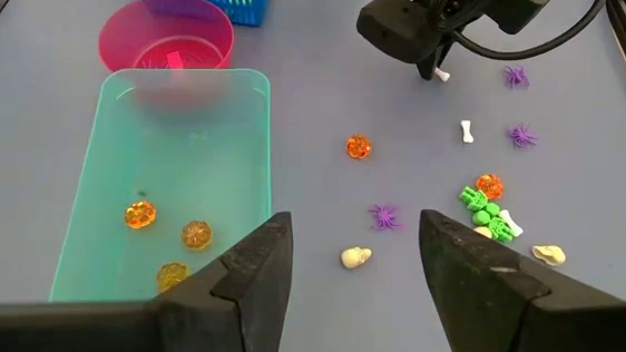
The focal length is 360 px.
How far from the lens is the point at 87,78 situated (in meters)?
0.36

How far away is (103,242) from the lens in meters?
0.26

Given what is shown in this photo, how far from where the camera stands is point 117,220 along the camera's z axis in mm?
285

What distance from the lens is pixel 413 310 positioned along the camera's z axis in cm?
28.1

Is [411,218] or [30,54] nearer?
[411,218]

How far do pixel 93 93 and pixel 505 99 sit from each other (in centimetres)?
42.4

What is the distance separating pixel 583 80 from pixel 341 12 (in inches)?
11.52

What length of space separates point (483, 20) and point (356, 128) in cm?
24.2

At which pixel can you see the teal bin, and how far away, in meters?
(97, 173), 0.257 meters

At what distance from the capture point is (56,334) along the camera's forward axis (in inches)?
1.43

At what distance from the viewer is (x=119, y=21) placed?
0.34 meters

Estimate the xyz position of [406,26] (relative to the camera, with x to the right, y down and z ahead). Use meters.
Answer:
(0.072, -0.116, 0.277)

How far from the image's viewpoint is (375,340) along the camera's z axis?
10.60 inches

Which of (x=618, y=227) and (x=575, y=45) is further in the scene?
(x=575, y=45)

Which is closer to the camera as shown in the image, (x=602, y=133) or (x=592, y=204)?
(x=592, y=204)

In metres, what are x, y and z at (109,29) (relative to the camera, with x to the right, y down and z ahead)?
(-0.188, -0.136, 0.334)

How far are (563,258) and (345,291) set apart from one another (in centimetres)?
18.4

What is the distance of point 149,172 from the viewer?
12.53 inches
